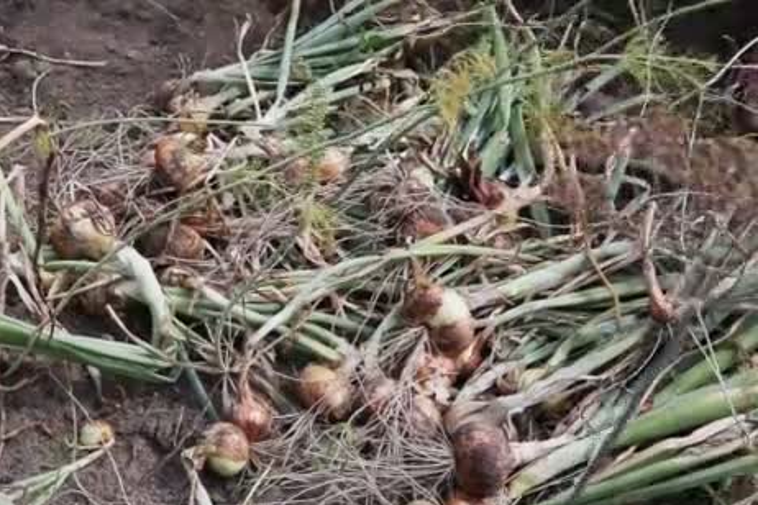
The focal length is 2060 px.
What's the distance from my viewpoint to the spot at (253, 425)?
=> The spot at (253, 425) lies at roughly 1.94m from the camera.
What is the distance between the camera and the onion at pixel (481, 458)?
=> The estimated depth of the onion at pixel (481, 458) from the camera is 1.88m.
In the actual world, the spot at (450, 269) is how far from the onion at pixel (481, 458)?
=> The Euclidean distance from the spot at (450, 269) to the onion at pixel (481, 458) measures 0.25m.
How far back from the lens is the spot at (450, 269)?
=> Relative to the camera, the spot at (450, 269) sits at a depth of 2.05m.
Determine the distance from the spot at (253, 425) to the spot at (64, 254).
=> The distance of the spot at (253, 425) from the spot at (64, 254) is about 0.27m.
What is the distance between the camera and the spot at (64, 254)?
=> From the viewpoint of this photo, the spot at (64, 254) is 2.05m away.
